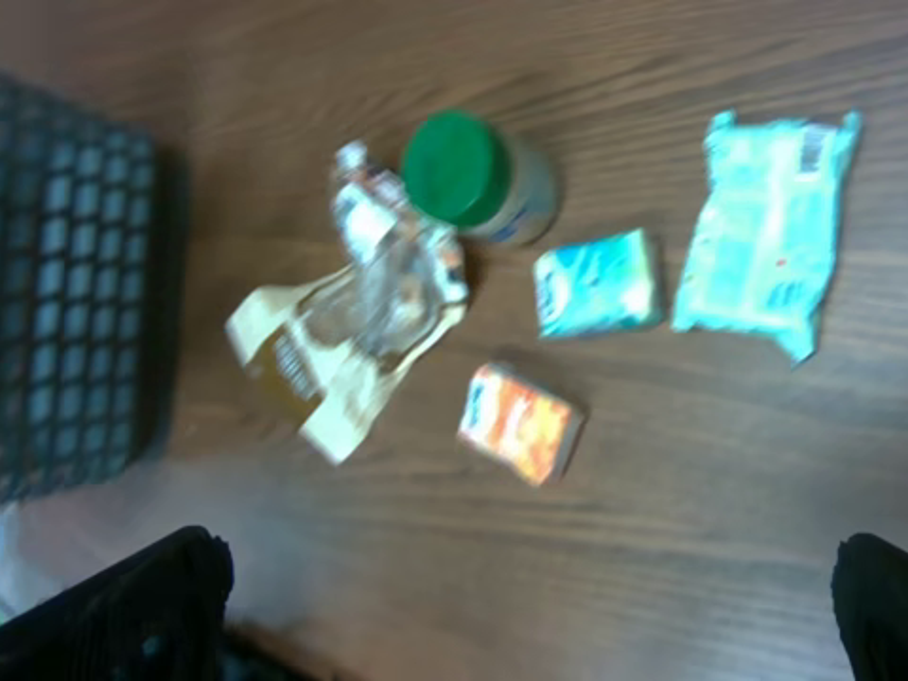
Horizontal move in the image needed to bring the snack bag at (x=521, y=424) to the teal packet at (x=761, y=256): right.
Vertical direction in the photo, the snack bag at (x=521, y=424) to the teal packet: up.
